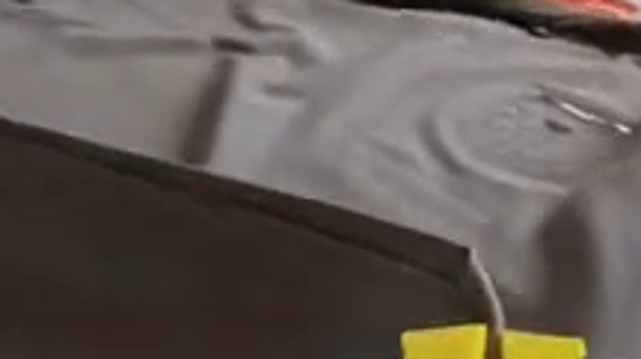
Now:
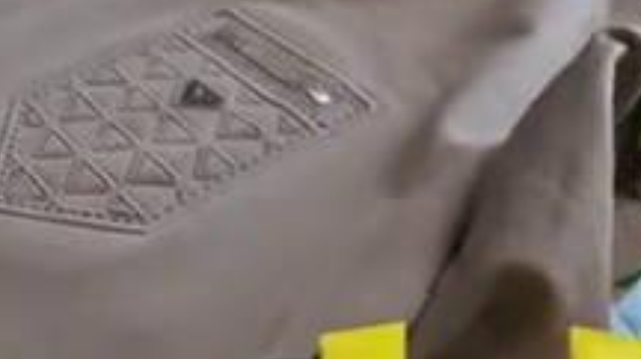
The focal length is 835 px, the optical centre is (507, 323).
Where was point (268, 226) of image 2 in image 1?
[533, 245]
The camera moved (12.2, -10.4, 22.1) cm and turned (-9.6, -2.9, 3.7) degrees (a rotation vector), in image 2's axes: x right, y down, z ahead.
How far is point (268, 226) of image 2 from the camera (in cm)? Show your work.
Same point in image 1: (533, 245)
Lens distortion: small
With the camera's turn undone = (533, 245) rotated by (9.6, 2.9, -3.7) degrees = (567, 97)
Disparity in x = 567 - 268 = 299 px
Pixels from centre = 567 - 507 = 60 px
Depth = (focal length × move right - pixels from centre × move ahead) / disparity = (835 × 12.2 - 60 × 22.1) / 299 = (10187 - 1326) / 299 = 8861 / 299 = 29.6 cm
